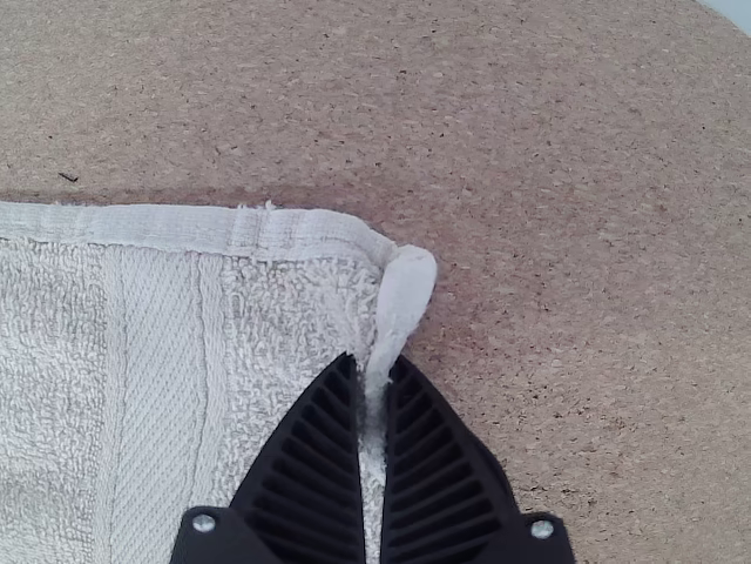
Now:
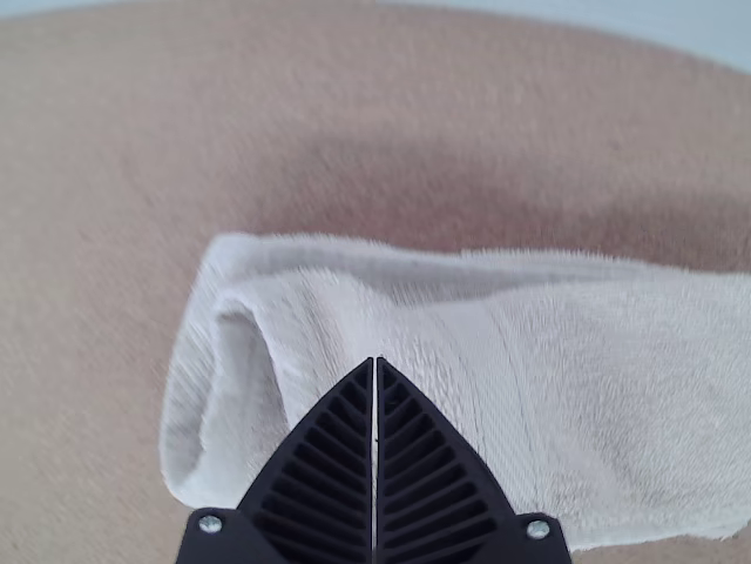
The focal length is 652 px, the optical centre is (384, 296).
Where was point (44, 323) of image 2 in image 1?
out of view
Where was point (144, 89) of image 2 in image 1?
out of view
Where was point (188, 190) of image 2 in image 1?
out of view
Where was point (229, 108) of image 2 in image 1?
out of view
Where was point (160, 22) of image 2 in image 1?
out of view
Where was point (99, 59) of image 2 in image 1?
out of view
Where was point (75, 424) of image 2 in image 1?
out of view
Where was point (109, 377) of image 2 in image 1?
out of view
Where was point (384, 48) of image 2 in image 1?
out of view
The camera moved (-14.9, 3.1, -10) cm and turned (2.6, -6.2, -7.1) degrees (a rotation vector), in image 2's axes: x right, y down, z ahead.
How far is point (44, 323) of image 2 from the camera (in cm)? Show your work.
Match in image 1: out of view, so can't triangulate
Estimated depth ≈ 26.6 cm
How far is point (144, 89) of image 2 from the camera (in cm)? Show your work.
Match in image 1: out of view, so can't triangulate
Estimated depth ≈ 27.5 cm
